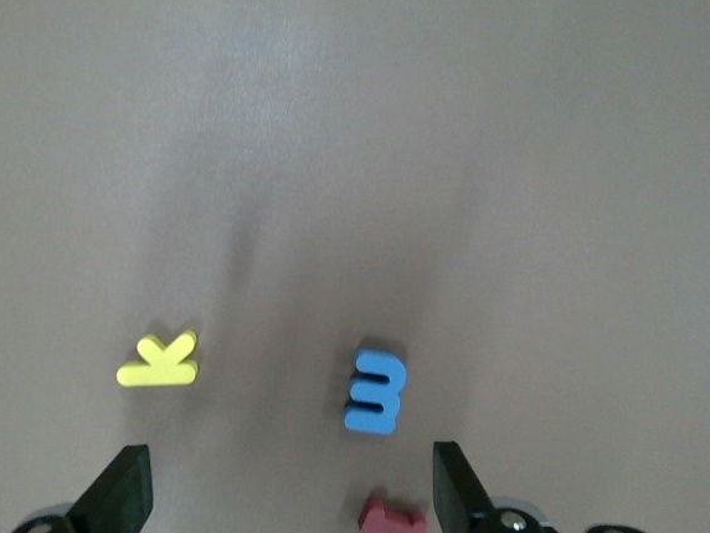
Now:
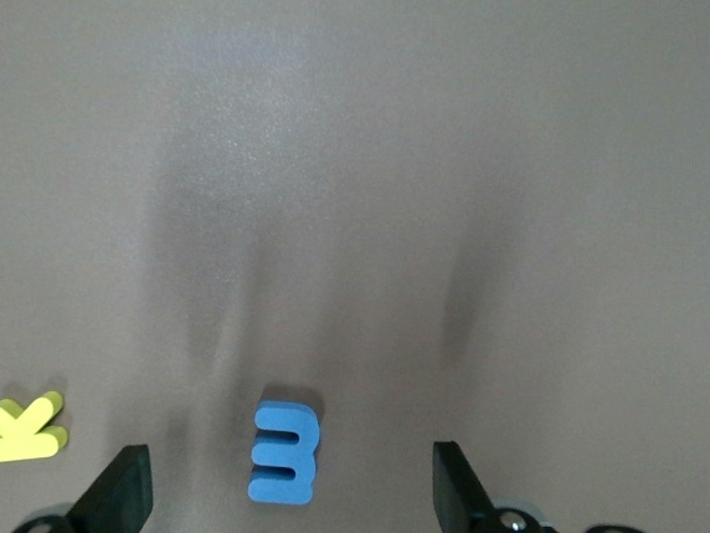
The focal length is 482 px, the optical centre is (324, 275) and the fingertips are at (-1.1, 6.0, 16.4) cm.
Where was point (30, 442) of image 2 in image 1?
[172, 371]
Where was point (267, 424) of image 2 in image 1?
[364, 367]
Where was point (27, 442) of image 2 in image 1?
[170, 371]
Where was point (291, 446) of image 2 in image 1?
[382, 386]
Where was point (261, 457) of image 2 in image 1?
[357, 394]
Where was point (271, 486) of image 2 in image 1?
[363, 418]
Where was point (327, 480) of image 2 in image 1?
[405, 416]
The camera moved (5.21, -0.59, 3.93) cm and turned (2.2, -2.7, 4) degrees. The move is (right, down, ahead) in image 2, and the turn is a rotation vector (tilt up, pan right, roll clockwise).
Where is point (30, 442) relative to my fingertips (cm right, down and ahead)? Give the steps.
In image 1: (172, 371)
Lens distortion: small
With the camera's turn undone = (172, 371) rotated by (-2.2, 2.7, -4) degrees = (203, 399)
Shift in x = 203 - 30 = 173 px
Pixels from centre = 203 - 324 = -121 px
Depth = (focal length * move right - pixels from centre * move ahead) / shift = (482 * 5.21 - (-121) * 3.93) / 173 = (2511.22 - (-475.53)) / 173 = 2986.75 / 173 = 17.3 cm
Right of the camera: about -10.7 cm
Down from the camera: about 6.1 cm
Offset = (right, down, depth) - fingertips = (-10.7, 6.1, 17.3) - (-1.1, 6.0, 16.4) = (-9.6, 0.1, 0.9) cm
Would the fingertips close on that exact spot? no
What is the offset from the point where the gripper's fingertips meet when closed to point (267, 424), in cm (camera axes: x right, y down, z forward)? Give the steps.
In image 1: (364, 367)
Lens distortion: small
With the camera's turn undone = (364, 367) rotated by (-2.2, 2.7, -4) degrees = (394, 383)
Shift in x = 394 - 267 = 127 px
Pixels from centre = 394 - 324 = 70 px
Depth = (focal length * move right - pixels from centre * move ahead) / shift = (482 * 5.21 - 70 * 3.93) / 127 = (2511.22 - 275.1) / 127 = 2236.12 / 127 = 17.6 cm
Right of the camera = (x - centre x) * depth / focal length = (267 - 324) * 17.6 / 482 = -2.1 cm
Down from the camera = (y - centre y) * depth / focal length = (424 - 275) * 17.6 / 482 = 5.4 cm
Offset = (right, down, depth) - fingertips = (-2.1, 5.4, 17.6) - (-1.1, 6.0, 16.4) = (-1.0, -0.6, 1.2) cm
Would the fingertips close on that exact spot? maybe
